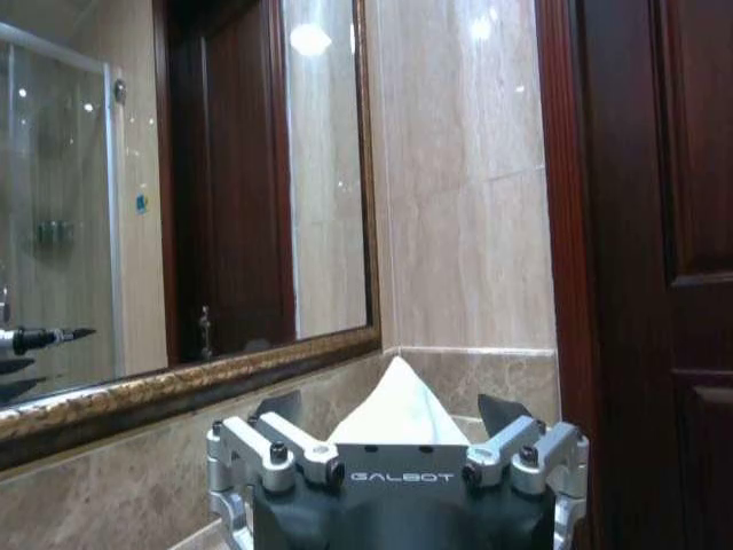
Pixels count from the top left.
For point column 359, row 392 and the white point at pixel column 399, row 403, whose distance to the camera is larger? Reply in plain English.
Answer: The farther one is point column 359, row 392.
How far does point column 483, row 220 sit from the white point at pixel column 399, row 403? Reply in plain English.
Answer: About 405 mm apart.
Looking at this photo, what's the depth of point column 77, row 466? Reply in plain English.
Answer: 377 mm from the camera.
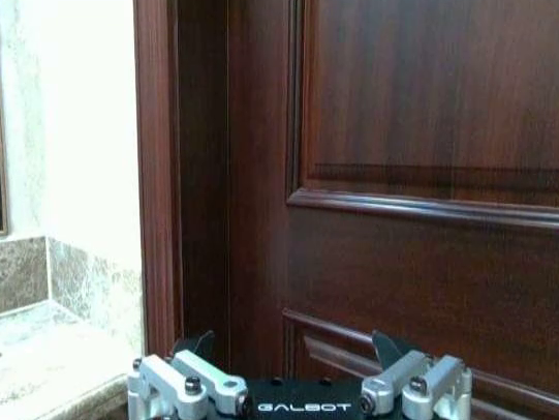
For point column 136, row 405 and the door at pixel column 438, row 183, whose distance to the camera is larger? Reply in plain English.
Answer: The farther one is the door at pixel column 438, row 183.
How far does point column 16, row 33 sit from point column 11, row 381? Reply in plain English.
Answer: About 514 mm apart.
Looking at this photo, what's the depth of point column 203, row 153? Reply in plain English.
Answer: 498 mm from the camera.
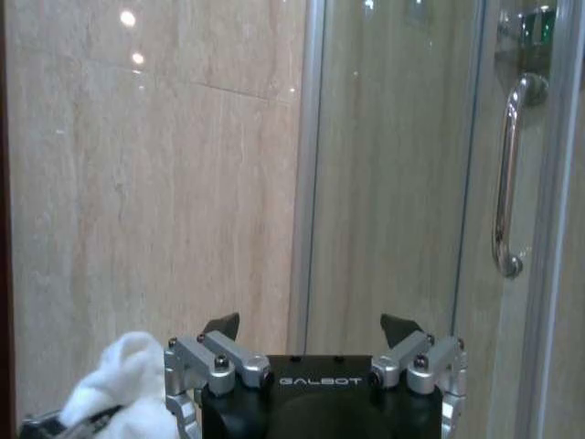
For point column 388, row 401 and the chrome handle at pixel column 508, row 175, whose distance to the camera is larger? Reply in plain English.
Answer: The farther one is the chrome handle at pixel column 508, row 175.
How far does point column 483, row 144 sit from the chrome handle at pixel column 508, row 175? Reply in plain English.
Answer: About 46 mm apart.
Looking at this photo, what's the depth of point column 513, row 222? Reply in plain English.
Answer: 299 mm from the camera.
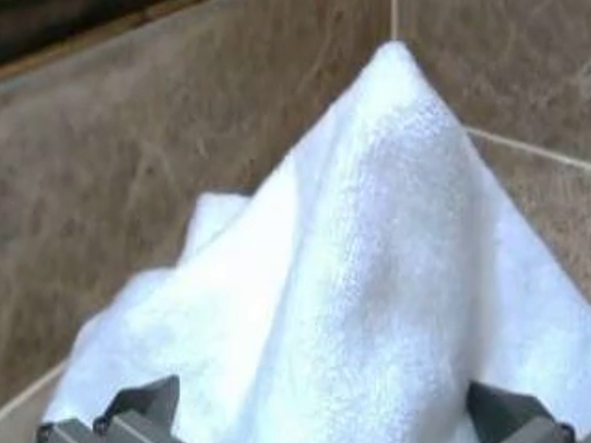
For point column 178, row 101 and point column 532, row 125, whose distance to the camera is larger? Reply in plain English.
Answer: The farther one is point column 532, row 125.
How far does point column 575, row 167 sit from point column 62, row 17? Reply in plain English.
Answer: About 343 mm apart.
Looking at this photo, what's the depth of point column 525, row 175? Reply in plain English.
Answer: 423 mm from the camera.
